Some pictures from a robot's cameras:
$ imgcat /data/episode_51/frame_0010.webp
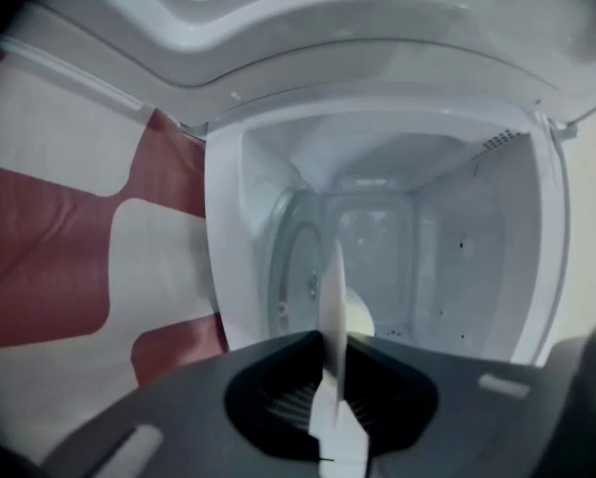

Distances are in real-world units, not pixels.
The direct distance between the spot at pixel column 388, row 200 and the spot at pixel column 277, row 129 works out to 27.5 cm.
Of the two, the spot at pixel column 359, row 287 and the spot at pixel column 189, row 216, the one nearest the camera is the spot at pixel column 189, row 216.
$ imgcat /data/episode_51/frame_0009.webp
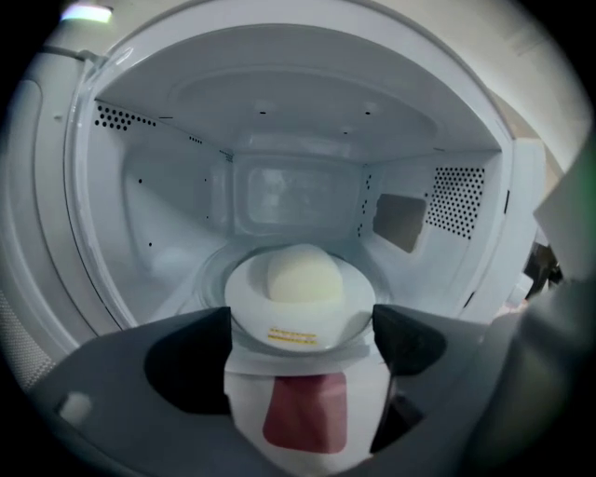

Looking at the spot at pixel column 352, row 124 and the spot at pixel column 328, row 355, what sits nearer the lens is the spot at pixel column 328, row 355.
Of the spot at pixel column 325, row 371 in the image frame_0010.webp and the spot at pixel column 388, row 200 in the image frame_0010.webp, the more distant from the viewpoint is the spot at pixel column 388, row 200 in the image frame_0010.webp.
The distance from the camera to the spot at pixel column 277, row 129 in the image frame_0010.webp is 9.5 cm.
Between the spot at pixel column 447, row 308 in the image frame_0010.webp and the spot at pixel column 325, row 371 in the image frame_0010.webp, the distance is 21.4 cm.
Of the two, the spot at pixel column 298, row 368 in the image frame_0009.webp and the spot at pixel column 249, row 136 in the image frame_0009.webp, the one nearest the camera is the spot at pixel column 298, row 368 in the image frame_0009.webp.
